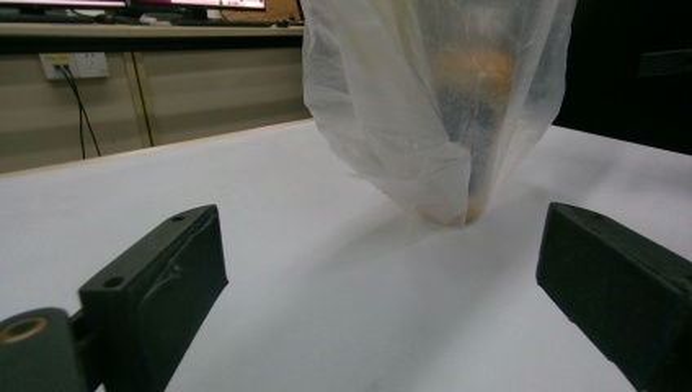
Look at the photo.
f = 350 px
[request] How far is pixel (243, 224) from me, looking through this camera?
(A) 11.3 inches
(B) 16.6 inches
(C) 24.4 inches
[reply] (A) 11.3 inches
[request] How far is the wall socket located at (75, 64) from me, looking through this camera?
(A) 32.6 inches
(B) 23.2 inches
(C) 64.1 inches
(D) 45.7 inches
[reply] (D) 45.7 inches
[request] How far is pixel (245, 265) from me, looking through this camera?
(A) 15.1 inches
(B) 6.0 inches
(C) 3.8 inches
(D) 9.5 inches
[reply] (D) 9.5 inches
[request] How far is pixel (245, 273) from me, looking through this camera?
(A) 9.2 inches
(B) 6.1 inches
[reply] (A) 9.2 inches
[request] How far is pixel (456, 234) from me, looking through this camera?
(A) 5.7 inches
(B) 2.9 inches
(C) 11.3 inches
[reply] (C) 11.3 inches
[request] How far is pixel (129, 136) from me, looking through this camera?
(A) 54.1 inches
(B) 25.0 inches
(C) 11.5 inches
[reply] (A) 54.1 inches
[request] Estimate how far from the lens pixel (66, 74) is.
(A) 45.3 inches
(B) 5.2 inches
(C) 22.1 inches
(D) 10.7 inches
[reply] (A) 45.3 inches
